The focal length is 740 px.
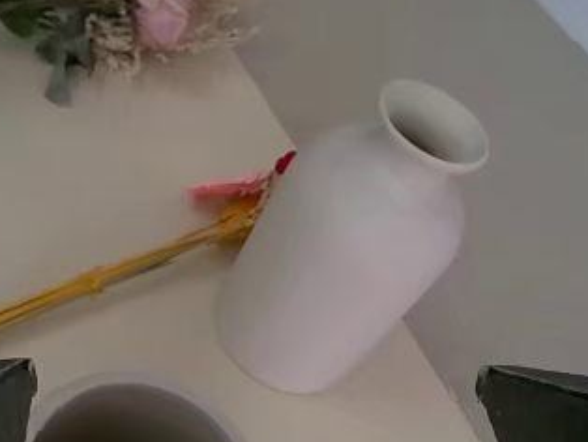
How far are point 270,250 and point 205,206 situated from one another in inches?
4.71

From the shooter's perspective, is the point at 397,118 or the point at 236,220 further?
the point at 236,220

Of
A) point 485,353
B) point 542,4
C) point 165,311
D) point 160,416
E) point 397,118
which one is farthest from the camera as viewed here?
point 542,4

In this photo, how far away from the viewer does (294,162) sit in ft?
1.056

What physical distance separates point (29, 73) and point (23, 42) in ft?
0.099

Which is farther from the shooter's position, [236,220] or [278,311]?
[236,220]

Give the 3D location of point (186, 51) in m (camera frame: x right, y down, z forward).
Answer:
(-0.077, -0.119, 0.532)

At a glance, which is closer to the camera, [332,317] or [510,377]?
[510,377]

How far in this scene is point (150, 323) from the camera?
1.189 ft

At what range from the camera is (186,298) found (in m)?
0.382

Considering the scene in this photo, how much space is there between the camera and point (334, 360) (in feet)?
1.157

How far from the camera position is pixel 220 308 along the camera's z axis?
36.3 cm

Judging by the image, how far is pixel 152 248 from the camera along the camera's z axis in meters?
0.396

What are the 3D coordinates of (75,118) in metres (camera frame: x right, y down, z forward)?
(-0.130, -0.061, 0.439)

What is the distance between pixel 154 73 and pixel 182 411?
357mm

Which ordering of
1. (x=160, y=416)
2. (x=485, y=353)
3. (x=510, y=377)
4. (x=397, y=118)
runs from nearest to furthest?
(x=510, y=377) < (x=160, y=416) < (x=397, y=118) < (x=485, y=353)

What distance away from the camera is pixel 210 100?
510 millimetres

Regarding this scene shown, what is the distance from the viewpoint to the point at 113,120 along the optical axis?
0.452 meters

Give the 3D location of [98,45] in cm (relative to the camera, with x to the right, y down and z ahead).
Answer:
(-12.2, -10.9, 46.4)

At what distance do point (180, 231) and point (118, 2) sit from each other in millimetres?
147

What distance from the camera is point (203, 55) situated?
54.4 centimetres

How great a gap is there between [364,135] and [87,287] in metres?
0.147

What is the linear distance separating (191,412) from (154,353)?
17.4 centimetres
